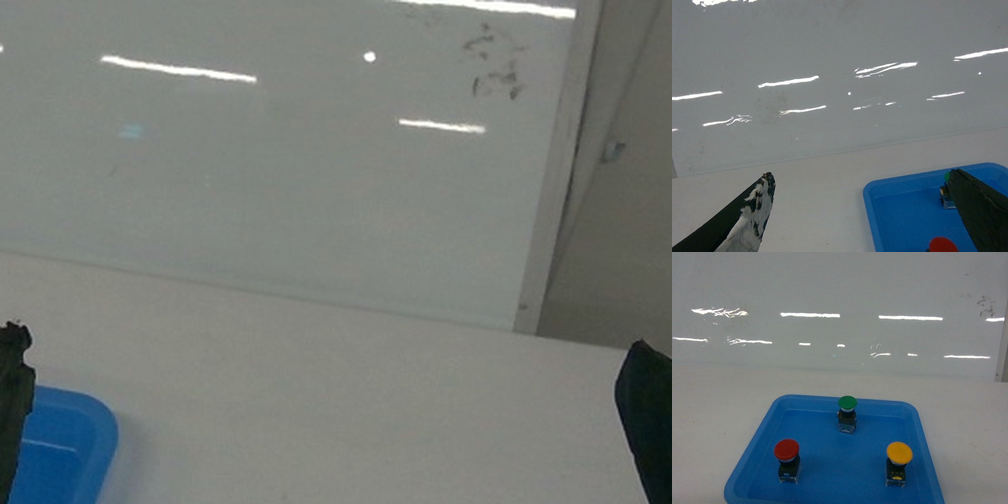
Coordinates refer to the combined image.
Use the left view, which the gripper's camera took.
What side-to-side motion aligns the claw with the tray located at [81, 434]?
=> left: 12.5 cm
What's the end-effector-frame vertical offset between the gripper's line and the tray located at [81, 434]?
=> down: 28.8 cm
